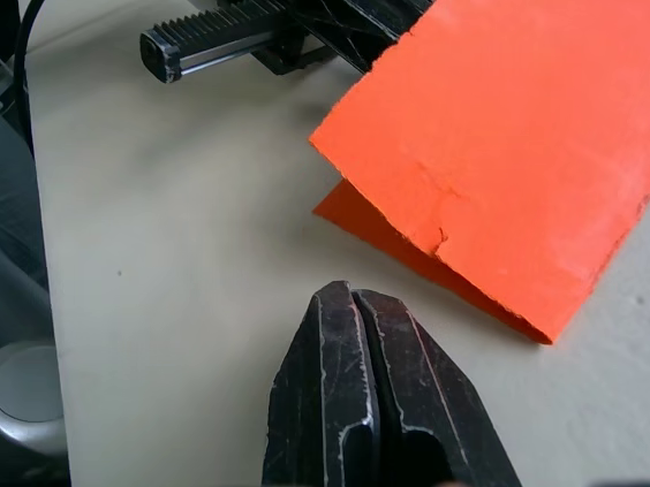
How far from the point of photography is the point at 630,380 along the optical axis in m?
0.09

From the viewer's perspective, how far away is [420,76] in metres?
0.11

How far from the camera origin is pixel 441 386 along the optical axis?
0.06 meters

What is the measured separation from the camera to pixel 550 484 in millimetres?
85

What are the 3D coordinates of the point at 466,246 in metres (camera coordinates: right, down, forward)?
(0.032, 0.001, 0.101)

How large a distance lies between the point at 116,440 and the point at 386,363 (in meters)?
0.08

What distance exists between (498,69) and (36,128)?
19.6 cm

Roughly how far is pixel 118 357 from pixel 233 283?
3.6 centimetres

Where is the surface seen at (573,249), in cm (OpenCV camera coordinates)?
(5.7, 0.1, 10.2)

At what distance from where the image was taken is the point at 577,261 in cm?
10.2

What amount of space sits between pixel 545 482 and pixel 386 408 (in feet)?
0.16

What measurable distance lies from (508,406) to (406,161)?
5.8 cm

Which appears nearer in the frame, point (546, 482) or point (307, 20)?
point (546, 482)

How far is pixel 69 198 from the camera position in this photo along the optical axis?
16.6 cm

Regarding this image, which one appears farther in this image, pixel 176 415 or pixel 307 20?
pixel 307 20

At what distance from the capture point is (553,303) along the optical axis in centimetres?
9.9

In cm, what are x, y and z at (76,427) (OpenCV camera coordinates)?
(-6.2, 4.6, 11.1)

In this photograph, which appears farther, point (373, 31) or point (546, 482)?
point (373, 31)

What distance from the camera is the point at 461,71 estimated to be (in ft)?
0.37

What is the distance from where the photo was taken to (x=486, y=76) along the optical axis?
114 mm

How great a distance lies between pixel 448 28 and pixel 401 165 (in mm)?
42

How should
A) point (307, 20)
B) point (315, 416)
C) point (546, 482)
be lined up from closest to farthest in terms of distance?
point (315, 416) < point (546, 482) < point (307, 20)

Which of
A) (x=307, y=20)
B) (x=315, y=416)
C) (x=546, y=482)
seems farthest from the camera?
(x=307, y=20)
